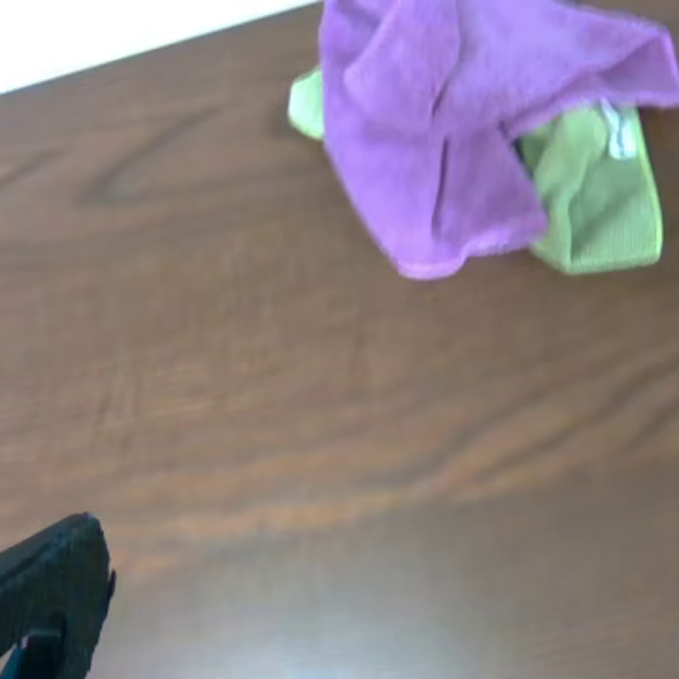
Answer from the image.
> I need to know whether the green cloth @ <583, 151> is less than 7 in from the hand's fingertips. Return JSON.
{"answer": false}
